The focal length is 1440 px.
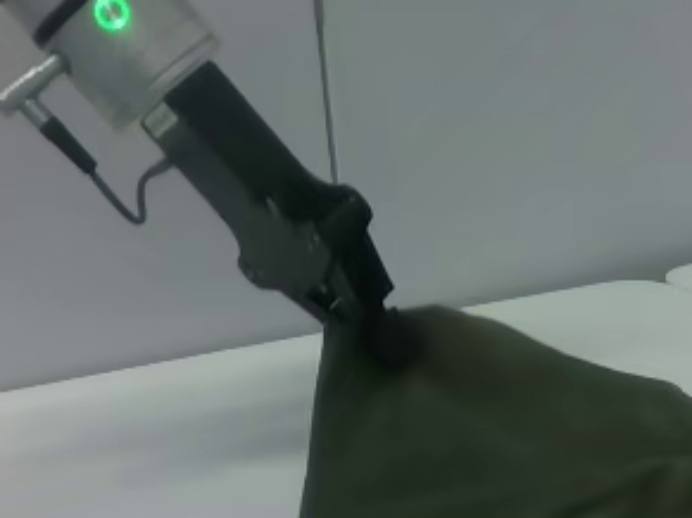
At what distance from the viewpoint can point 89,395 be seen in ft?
2.592

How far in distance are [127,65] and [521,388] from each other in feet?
0.742

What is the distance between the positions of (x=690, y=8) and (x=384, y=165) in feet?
0.748

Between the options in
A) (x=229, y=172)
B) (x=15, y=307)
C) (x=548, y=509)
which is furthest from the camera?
(x=15, y=307)

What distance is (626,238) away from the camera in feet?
3.075

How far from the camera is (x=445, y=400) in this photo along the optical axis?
646 mm

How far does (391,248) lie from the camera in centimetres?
88.5

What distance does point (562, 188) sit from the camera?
915 mm

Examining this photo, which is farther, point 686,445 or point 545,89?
point 545,89

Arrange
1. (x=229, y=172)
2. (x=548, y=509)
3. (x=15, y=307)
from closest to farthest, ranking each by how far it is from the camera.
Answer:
(x=548, y=509) < (x=229, y=172) < (x=15, y=307)

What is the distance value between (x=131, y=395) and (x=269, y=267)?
0.547ft

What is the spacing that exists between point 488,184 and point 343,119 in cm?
10.5

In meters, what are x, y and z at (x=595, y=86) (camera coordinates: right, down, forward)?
(0.158, -0.109, 0.908)

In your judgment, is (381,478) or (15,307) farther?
(15,307)

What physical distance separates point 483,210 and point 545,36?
114 millimetres

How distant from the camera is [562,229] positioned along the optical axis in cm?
92.1

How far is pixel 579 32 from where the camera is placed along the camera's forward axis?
0.897 m

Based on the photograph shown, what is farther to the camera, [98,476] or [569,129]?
[569,129]

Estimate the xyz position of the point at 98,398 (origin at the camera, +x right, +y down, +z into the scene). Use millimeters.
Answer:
(-133, 75, 783)

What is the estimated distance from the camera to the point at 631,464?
57.9cm

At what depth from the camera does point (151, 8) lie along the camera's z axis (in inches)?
23.90

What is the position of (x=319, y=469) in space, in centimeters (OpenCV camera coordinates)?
(-1.1, 9.1, 62.2)

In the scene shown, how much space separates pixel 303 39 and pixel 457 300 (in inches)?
7.57
